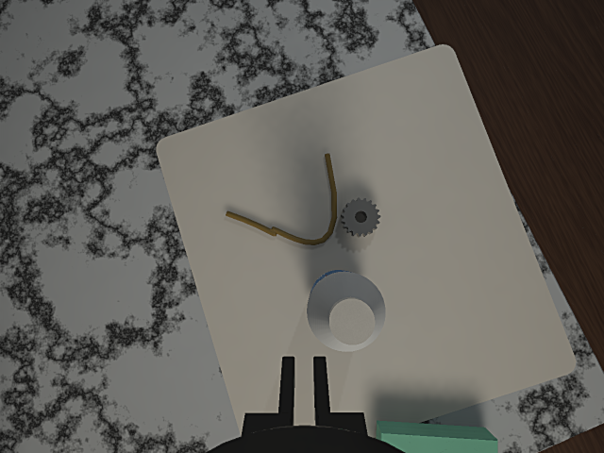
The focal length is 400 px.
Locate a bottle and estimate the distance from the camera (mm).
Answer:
(345, 311), 261 mm

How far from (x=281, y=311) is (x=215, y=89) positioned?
10.91 inches

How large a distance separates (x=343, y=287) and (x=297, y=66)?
301 mm

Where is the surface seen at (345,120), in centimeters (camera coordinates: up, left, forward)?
(12.6, -5.2, 46.9)

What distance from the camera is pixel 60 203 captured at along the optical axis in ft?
1.556

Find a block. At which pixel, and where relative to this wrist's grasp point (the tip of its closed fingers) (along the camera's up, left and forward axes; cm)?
(436, 438), offset (-15.7, -13.5, 23.7)

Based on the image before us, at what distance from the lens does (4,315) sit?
1.522 ft

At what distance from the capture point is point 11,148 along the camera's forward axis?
483 mm

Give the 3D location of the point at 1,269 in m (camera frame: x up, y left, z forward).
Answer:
(-0.051, 0.356, 0.469)

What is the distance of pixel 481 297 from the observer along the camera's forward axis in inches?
17.43

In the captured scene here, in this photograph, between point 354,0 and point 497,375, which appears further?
point 354,0

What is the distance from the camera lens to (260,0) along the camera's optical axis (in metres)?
0.488

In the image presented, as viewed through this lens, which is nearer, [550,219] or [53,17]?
[53,17]

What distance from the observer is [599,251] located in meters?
1.362

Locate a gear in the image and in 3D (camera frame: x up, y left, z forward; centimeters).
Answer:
(364, 210), at (1.7, -7.0, 43.9)

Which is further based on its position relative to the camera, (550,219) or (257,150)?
(550,219)

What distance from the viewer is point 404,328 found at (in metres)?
0.443

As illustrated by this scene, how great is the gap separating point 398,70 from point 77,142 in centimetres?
39.6

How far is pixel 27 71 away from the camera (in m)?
0.492

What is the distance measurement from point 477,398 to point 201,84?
0.480 m
